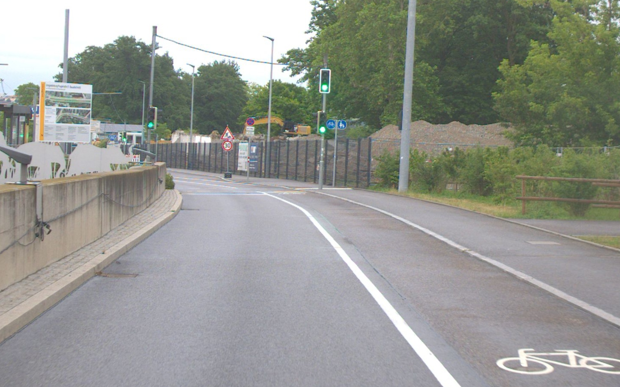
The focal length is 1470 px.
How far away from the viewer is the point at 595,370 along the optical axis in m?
10.5

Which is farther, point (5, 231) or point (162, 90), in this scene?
point (162, 90)

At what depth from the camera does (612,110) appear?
192 feet

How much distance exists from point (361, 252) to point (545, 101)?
3672 centimetres

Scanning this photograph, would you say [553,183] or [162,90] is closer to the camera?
[553,183]

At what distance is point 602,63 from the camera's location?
192 feet

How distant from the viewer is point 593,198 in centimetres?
3395

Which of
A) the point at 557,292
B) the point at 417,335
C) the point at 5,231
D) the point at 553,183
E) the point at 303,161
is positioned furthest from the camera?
the point at 303,161

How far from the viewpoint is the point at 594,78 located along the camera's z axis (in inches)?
2422

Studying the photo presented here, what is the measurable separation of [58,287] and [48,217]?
5.98 ft

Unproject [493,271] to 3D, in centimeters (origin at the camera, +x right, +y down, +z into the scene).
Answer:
(231, 98, 1858)

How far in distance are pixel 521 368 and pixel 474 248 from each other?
1220 centimetres

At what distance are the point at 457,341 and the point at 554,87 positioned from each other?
1899 inches

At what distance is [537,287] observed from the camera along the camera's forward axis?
54.1 ft

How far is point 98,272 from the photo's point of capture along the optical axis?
17064 millimetres

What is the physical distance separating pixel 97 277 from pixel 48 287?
7.83 ft

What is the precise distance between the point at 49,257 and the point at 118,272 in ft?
5.34

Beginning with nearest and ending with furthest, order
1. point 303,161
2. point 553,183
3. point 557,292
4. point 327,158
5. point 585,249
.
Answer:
point 557,292, point 585,249, point 553,183, point 327,158, point 303,161

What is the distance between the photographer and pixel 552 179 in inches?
1494

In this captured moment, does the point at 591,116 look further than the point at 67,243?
Yes

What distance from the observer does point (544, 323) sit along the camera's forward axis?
13.3m

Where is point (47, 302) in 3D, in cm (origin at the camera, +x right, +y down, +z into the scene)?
(-238, 98, 1327)

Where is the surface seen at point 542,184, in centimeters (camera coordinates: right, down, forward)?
(650, -25, 4120)
